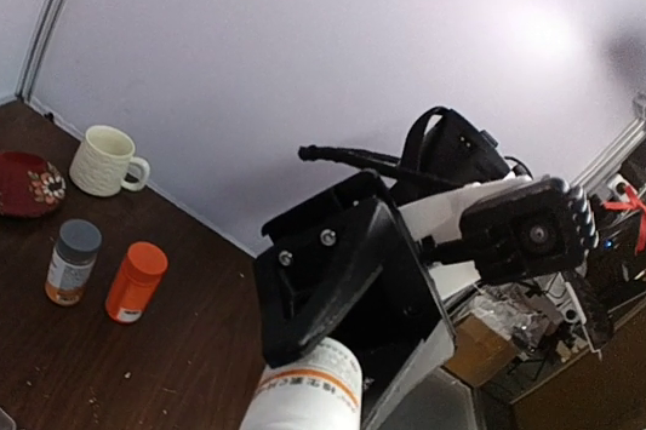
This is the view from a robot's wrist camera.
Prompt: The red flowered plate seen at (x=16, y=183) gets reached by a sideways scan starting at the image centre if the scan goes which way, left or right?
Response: left

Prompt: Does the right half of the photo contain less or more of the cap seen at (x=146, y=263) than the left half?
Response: less

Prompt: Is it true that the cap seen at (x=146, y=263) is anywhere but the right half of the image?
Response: yes

